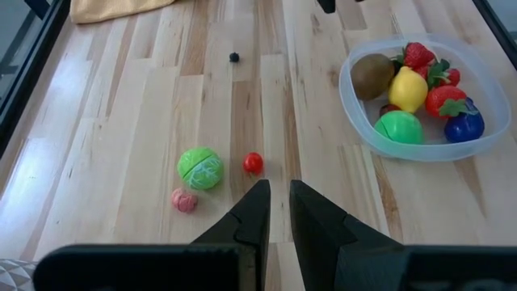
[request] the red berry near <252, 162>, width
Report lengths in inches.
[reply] 1 in.
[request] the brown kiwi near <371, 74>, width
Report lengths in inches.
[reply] 2 in.
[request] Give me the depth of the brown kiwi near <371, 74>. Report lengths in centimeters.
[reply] 31 cm.
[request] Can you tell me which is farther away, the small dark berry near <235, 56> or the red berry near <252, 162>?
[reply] The small dark berry.
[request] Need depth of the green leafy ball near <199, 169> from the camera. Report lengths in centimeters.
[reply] 28 cm.
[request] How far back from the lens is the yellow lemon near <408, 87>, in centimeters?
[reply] 31 cm.
